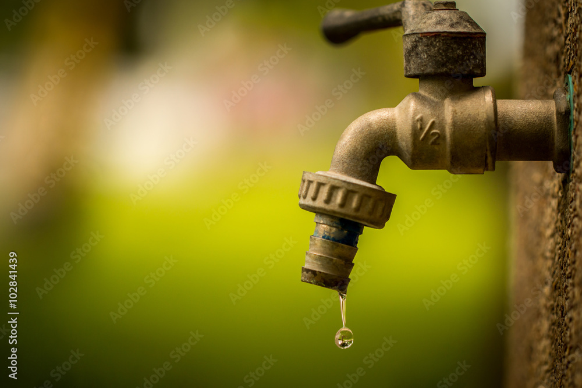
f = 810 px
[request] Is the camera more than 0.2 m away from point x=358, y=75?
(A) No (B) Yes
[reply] B
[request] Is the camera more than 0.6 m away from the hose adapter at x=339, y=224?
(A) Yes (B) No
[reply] B
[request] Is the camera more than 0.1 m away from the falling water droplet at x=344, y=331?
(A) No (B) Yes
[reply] B
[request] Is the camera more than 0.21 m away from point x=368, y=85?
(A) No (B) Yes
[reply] B
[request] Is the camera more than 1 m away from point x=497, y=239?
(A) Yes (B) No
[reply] B
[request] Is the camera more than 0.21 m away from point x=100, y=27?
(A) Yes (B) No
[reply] A
